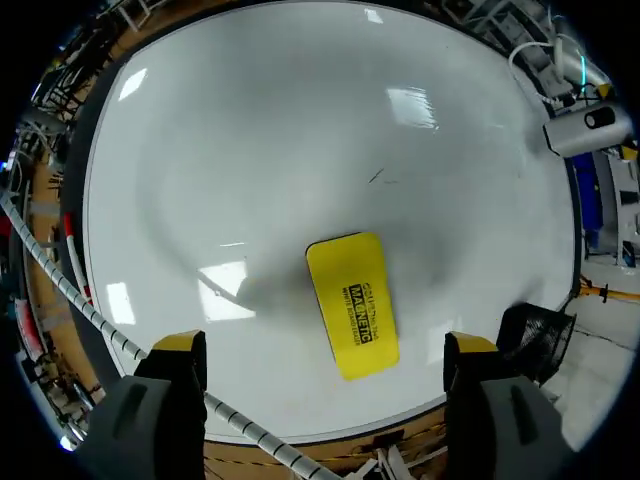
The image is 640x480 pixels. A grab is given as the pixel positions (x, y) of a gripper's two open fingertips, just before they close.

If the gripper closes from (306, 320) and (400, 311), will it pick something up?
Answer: Yes

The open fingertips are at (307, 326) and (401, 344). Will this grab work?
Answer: Yes

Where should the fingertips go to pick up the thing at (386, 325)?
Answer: [[308, 317], [395, 293]]

